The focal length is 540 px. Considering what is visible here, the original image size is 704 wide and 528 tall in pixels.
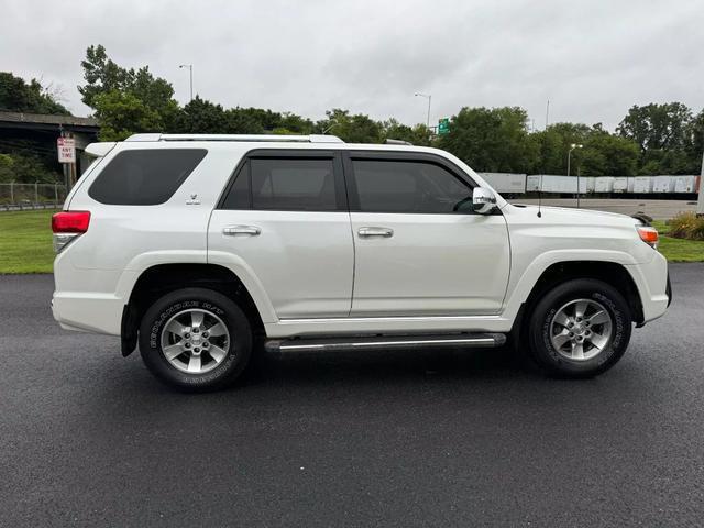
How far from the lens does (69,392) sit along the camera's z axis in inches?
170

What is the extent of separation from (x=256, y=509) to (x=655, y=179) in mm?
77700

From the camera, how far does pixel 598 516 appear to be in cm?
268

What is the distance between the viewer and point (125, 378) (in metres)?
4.64

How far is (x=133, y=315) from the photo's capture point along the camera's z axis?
4273mm

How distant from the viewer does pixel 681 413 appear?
3.89 m

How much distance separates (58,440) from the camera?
348 centimetres

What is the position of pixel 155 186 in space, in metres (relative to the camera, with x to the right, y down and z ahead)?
(-1.52, -0.60, 4.17)

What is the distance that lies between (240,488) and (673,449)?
2.63 meters

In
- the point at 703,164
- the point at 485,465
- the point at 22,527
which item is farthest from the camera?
the point at 703,164

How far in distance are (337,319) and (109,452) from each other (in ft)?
5.96

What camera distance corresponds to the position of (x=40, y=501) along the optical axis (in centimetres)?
279

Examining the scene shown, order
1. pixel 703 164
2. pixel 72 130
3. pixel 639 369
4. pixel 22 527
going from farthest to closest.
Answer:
pixel 72 130, pixel 703 164, pixel 639 369, pixel 22 527

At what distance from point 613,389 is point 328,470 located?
101 inches

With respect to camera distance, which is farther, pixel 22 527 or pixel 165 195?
pixel 165 195

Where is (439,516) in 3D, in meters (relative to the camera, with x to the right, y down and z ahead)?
(0.43, 1.25, 2.68)

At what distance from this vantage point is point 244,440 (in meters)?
3.49

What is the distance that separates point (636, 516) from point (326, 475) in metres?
1.60

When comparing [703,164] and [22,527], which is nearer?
[22,527]

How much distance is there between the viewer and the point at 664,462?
3188 millimetres

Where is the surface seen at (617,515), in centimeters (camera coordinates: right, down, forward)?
(132, 125, 269)

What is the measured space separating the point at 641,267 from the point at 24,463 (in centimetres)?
468

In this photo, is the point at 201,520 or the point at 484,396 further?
the point at 484,396
